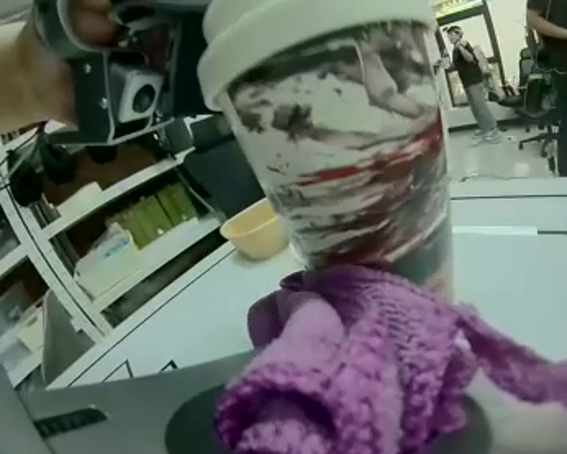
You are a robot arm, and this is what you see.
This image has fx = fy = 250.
<question>Please give distance of point (431,0) from point (503,66). Answer in m.</question>
<answer>1.72 m</answer>
<question>Range to point (179,131)? Answer in m.</question>
<answer>1.57 m</answer>
<question>Can you tell how far point (513,30) is from the camera? Answer in m.</question>
<answer>2.22 m</answer>
<question>Which has the larger distance to the camera, point (518,77) or point (204,143)?</question>
<answer>point (518,77)</answer>
<question>Checking: how far is point (503,86) from my camera right now? Answer in m.</question>
<answer>2.79 m</answer>
<question>Where along the depth axis is point (431,0), counting from the camera? Answer in m.</question>
<answer>2.86 m</answer>
